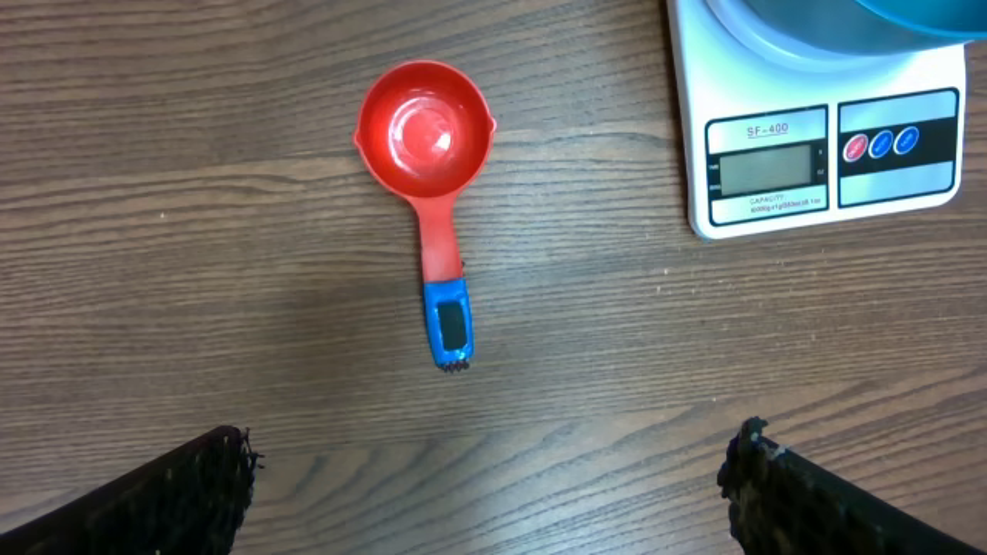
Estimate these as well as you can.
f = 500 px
Q: Should you shift left or right to be lined up with the scoop?
A: Easy: left.
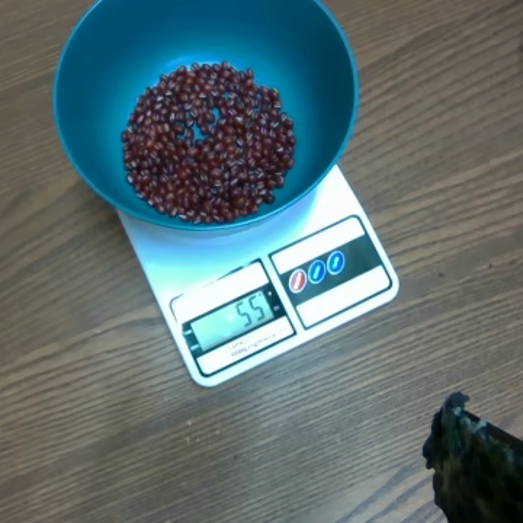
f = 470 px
Q: Should you shift left or right to be lined up with the blue bowl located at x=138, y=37?
A: Easy: left.
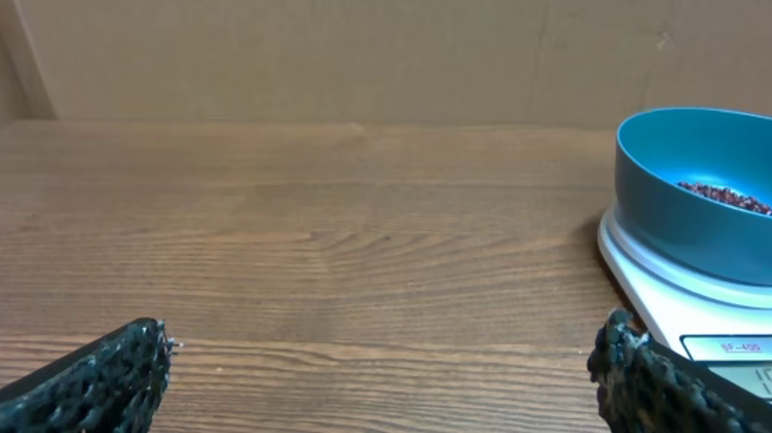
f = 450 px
Q: Should you shift left or right to be lined up with the display?
A: Easy: right.
